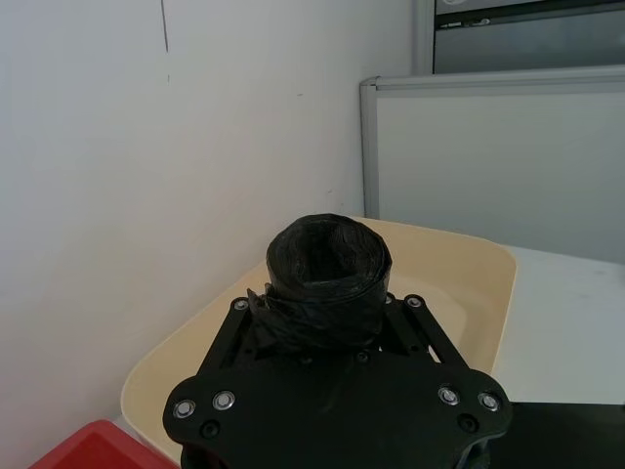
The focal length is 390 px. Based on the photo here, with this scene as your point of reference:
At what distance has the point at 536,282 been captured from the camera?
509 millimetres

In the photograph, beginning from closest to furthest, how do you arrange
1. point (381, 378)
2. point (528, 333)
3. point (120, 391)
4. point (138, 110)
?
point (381, 378) < point (138, 110) < point (120, 391) < point (528, 333)

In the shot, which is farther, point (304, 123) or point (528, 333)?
point (304, 123)

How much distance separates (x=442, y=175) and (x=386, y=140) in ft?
0.35

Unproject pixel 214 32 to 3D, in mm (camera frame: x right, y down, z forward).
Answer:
(-91, -190, 356)

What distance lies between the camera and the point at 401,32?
672 millimetres

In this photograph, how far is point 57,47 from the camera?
0.844 ft

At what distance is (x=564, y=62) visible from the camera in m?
0.60

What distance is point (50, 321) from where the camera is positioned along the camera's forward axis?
0.31 meters

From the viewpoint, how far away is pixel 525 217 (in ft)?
1.94

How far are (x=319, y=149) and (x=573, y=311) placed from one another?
15.09 inches

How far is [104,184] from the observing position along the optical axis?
12.41 inches

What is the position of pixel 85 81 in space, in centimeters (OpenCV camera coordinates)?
(-16.5, -11.3, 27.7)

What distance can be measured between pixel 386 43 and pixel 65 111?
520 millimetres

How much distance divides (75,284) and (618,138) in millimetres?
632

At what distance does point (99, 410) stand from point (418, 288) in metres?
0.38

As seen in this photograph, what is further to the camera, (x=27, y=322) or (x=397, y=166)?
(x=397, y=166)

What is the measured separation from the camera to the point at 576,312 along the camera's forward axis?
1.484 ft

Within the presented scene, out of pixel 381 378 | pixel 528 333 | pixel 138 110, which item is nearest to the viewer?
pixel 381 378

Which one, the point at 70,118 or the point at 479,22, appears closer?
the point at 70,118

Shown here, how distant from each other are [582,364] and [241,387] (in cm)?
40.9

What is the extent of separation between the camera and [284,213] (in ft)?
1.74

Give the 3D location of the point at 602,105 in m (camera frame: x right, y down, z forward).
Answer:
(0.362, -0.163, 0.474)
